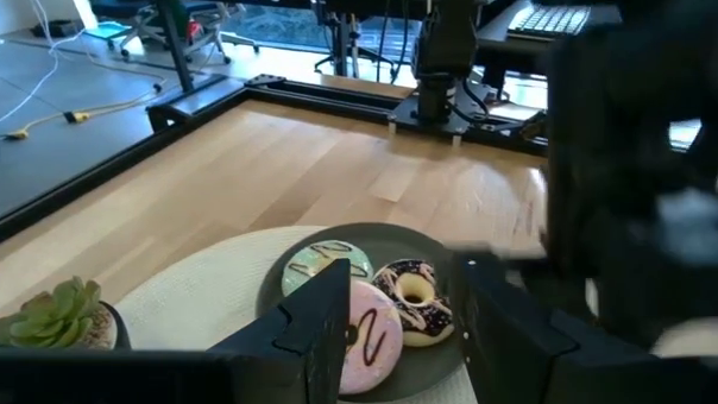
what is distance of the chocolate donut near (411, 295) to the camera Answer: Approximately 33.3 cm.
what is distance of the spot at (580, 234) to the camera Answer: Approximately 18.7 cm.
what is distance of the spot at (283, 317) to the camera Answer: Approximately 6.8 cm.
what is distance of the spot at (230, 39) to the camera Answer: Approximately 463.2 cm.
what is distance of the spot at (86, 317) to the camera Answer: Approximately 26.5 cm.
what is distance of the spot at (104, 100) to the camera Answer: Approximately 345.3 cm.
